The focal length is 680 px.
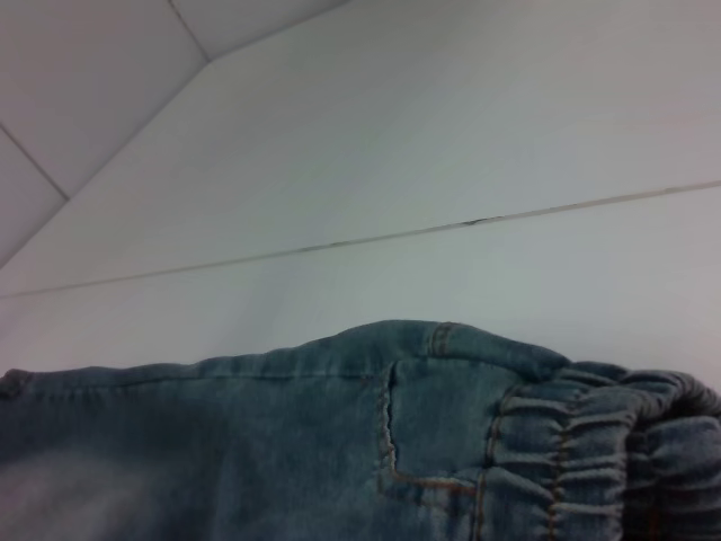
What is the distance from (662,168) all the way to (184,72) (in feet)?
2.998

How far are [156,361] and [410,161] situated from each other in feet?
0.815

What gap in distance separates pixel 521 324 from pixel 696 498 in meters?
0.155

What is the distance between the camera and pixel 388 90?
2.254ft

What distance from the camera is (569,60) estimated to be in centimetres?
54.1

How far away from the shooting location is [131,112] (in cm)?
104.6

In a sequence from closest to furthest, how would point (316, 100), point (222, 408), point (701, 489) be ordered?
point (701, 489) < point (222, 408) < point (316, 100)

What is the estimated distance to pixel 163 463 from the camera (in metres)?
0.390

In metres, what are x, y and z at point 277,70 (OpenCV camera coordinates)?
(-0.124, -0.279, 0.948)

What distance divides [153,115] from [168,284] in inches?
22.46

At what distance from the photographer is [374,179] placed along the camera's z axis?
0.554 meters

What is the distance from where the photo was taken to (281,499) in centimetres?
31.3

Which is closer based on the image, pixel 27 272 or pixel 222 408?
pixel 222 408

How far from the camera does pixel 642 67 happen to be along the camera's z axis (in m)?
0.480

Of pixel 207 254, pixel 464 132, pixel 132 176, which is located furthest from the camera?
pixel 132 176

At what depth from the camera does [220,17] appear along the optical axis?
1.096 m

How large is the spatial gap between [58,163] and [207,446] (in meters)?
0.712

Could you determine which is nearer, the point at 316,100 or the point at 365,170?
the point at 365,170

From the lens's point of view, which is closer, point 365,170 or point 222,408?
point 222,408

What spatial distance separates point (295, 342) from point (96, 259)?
0.388 meters

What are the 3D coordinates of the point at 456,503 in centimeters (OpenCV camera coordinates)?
(3.1, 8.0, 23.8)

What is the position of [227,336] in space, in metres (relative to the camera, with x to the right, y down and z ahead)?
(-0.099, 0.045, 0.482)

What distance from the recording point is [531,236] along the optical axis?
0.399m
